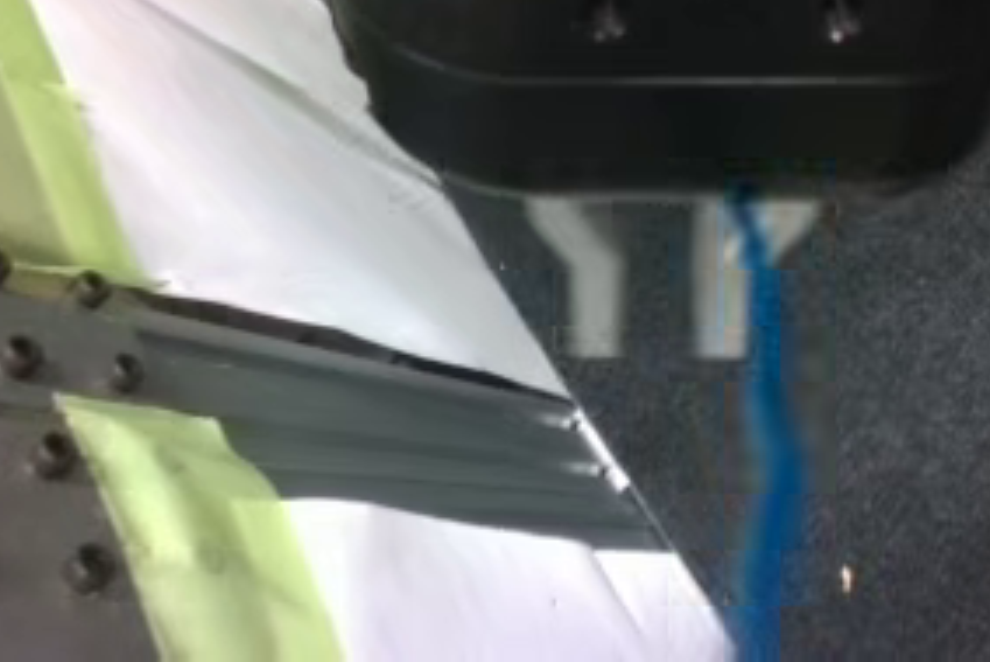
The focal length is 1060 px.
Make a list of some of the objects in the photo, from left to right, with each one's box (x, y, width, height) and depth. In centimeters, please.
black bolt: [28, 431, 49, 49]; 24.1 cm
green masking tape: [59, 396, 284, 266]; 25.6 cm
black bolt: [63, 543, 56, 52]; 22.7 cm
black bolt: [73, 270, 39, 38]; 29.4 cm
black bolt: [108, 354, 39, 42]; 28.1 cm

